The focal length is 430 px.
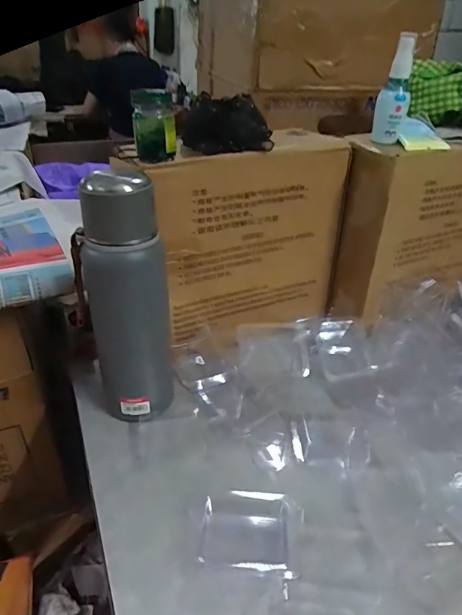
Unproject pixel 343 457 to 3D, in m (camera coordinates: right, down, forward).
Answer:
(0.120, 0.160, 0.454)

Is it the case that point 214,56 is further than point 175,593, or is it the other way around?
point 214,56

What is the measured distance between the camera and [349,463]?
0.45m

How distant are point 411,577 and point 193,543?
0.19 metres

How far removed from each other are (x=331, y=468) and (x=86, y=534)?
0.45 metres

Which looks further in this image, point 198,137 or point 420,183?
point 420,183

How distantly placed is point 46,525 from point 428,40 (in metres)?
1.03

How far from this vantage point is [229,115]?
1.539ft

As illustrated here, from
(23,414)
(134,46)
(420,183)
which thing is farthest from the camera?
(134,46)

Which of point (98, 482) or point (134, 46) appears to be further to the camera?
point (134, 46)

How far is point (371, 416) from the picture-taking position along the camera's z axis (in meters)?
0.51

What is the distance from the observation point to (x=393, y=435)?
0.48 meters

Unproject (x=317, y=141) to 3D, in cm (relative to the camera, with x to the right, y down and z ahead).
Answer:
(12.3, -23.6, 60.6)

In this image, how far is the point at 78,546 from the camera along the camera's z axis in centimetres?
66.0

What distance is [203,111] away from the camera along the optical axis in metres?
0.47

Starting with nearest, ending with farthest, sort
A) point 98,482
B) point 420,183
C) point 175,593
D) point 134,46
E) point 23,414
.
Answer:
point 175,593, point 98,482, point 420,183, point 23,414, point 134,46

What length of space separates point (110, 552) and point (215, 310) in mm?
308

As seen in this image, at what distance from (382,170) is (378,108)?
86mm

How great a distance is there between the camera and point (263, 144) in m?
0.50

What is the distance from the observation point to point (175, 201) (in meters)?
0.47

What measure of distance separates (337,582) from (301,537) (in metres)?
0.04

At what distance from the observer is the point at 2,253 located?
47.3 cm

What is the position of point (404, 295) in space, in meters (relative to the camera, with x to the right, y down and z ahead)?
(0.250, -0.017, 0.612)
